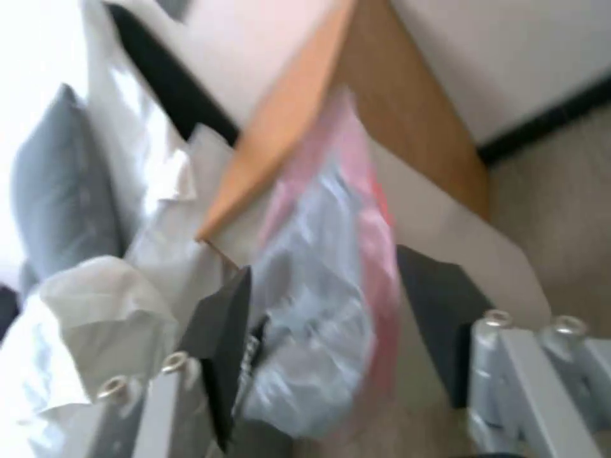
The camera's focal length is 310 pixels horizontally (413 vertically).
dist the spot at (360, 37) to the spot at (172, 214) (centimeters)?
The distance is about 48.5cm.
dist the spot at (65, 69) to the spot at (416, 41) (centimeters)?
The distance is about 79.7cm.
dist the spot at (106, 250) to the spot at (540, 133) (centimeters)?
The distance is about 94.1cm.
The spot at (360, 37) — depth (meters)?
I'd estimate 0.458m.
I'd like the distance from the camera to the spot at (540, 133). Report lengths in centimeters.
About 61.5cm.
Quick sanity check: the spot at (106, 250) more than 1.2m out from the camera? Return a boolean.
False
